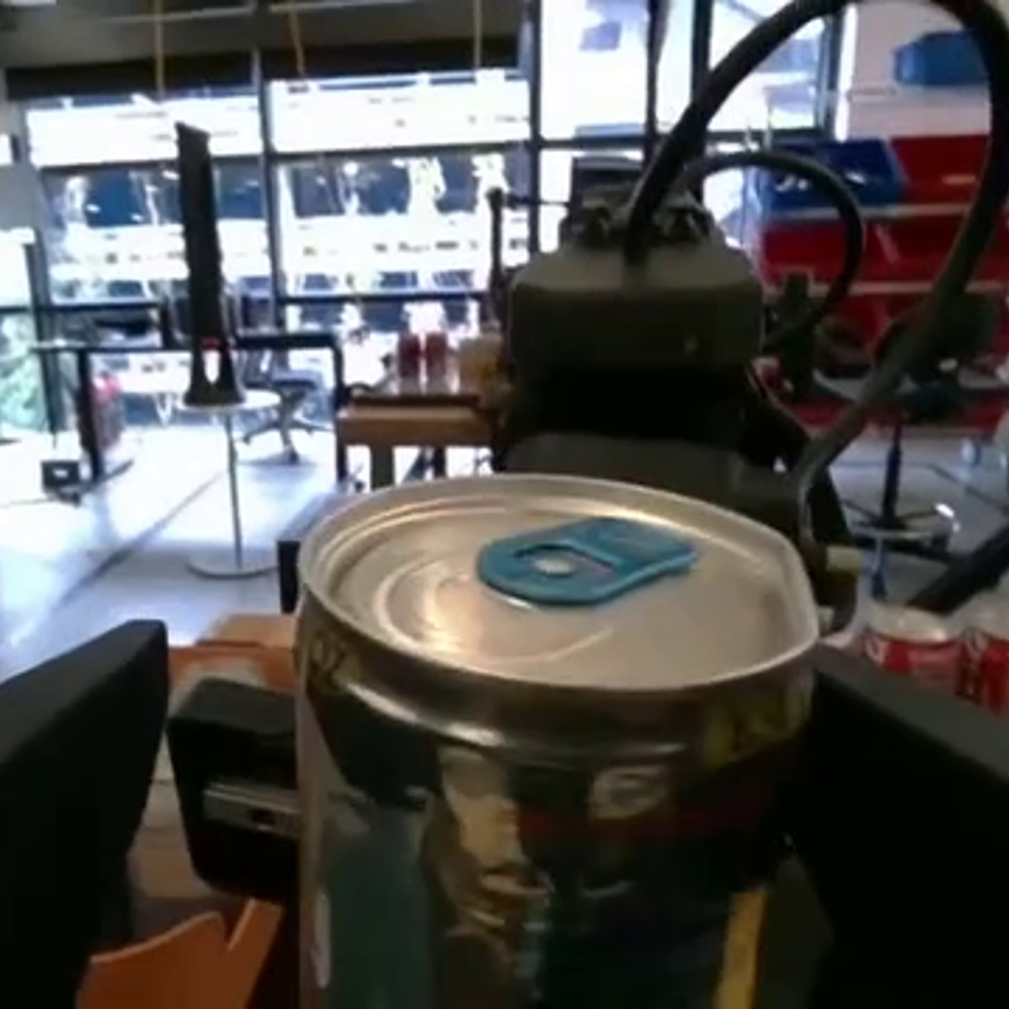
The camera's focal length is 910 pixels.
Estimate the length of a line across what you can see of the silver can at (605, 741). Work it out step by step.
True size ≈ 4.5 cm
Edge pixels: (298, 741), (791, 741)
Size in pixels = 791 - 298 = 493 px
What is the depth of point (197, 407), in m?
3.510
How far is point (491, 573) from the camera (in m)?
0.092
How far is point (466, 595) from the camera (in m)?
0.088
